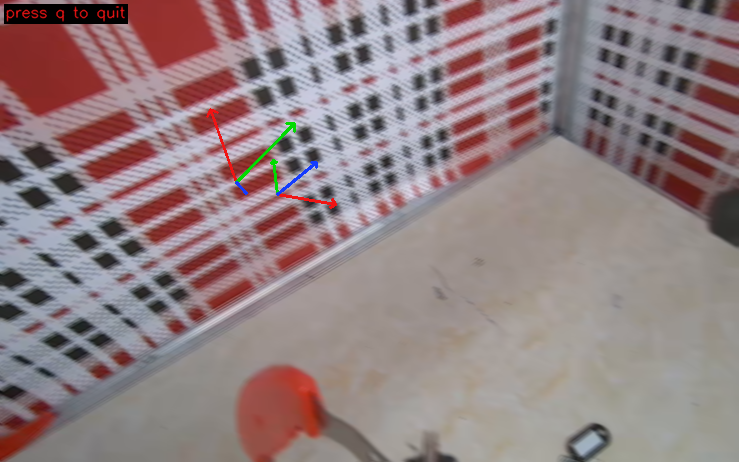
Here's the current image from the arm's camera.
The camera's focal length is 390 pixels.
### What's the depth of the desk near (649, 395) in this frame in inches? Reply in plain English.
It's about 15.0 inches away.

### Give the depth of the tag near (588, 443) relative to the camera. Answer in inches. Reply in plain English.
It's 14.5 inches away.

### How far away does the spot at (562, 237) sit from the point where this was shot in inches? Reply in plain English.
Around 21.8 inches.

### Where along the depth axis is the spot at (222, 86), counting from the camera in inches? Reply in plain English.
Somewhere near 19.6 inches.

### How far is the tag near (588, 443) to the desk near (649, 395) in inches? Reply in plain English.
Around 3.5 inches, point to point.

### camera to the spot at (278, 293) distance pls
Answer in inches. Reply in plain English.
Somewhere near 24.8 inches.

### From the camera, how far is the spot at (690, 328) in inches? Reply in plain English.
16.4 inches from the camera.

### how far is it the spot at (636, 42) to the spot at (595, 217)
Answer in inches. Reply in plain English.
The distance is about 10.2 inches.

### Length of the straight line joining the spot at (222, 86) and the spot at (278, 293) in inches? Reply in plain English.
11.1 inches

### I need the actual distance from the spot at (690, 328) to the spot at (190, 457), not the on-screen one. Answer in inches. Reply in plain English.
About 24.2 inches.

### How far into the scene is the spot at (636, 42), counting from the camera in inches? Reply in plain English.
About 22.3 inches.

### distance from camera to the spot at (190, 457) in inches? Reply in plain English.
Looks like 19.2 inches.

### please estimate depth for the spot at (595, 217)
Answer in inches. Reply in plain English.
It's about 22.1 inches away.

